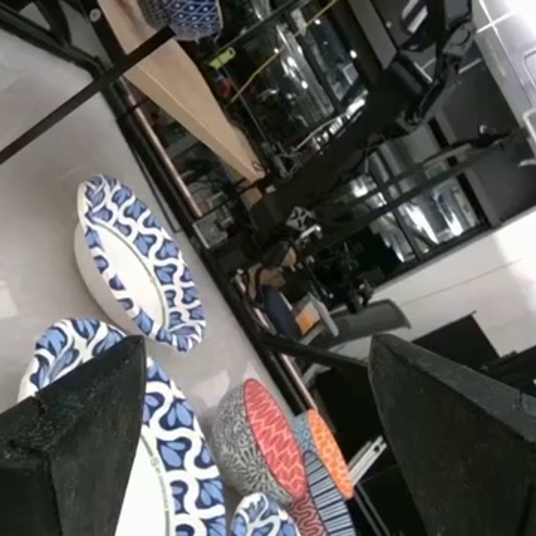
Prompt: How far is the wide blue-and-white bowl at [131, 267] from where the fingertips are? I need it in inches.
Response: 16

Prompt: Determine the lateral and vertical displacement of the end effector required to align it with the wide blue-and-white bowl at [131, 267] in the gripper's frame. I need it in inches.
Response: left: 4 / down: 4

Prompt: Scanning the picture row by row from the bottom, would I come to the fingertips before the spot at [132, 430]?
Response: no

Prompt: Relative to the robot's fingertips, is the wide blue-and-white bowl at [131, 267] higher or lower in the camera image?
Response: higher

